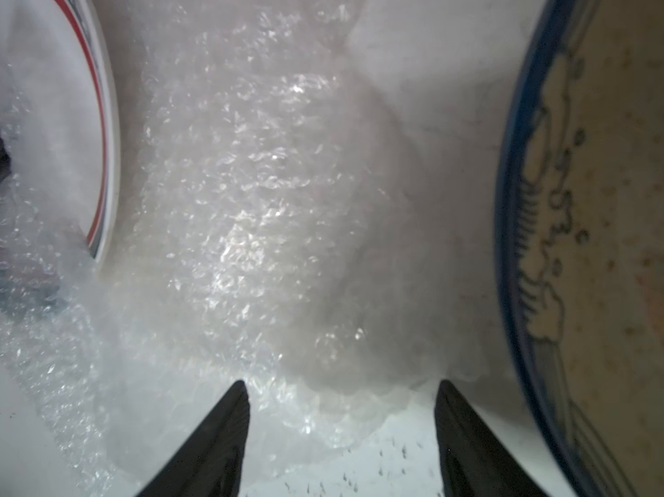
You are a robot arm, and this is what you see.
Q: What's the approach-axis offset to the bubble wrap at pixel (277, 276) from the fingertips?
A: 0.035 m.
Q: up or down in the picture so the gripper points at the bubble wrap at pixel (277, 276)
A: Up.
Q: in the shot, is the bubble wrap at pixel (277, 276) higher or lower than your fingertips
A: Higher.
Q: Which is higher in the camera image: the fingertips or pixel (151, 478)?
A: The fingertips.
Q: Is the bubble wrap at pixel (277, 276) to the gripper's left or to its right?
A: Left.
